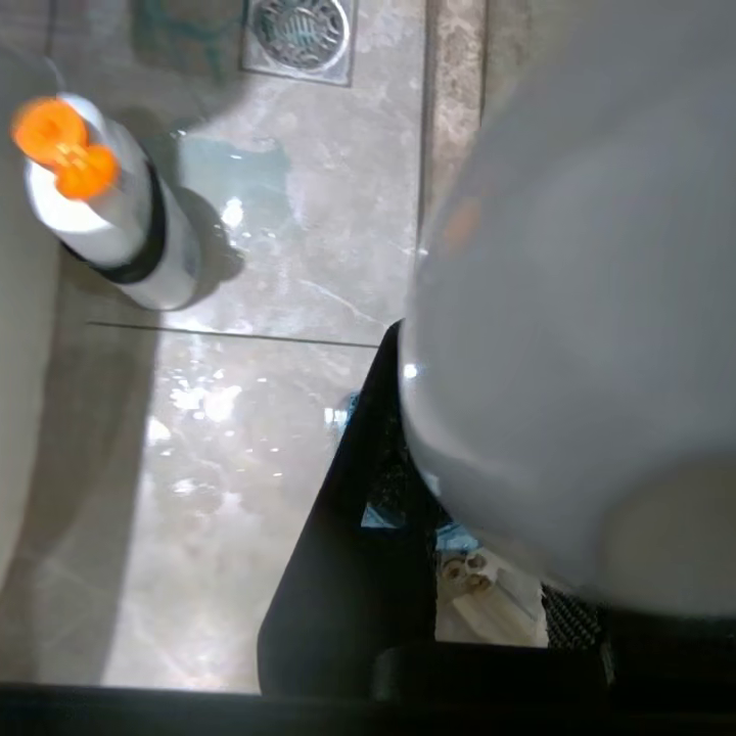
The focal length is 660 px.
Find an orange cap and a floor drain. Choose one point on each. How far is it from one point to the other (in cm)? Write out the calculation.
Orange cap: pixel (87, 172), depth ≈ 30.2 cm
Floor drain: pixel (299, 33), depth ≈ 61.6 cm
Gap across the image ≈ 23.0 cm
Depth gap = 61.6 - 30.2 = 31.4 cm
Total distance = sqrt(gap across the image^2 + depth gap^2) = sqrt(23.0^2 + 31.4^2) = 38.9 cm
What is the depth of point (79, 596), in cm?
54.2
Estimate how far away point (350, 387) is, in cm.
59.6
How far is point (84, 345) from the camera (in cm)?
55.8
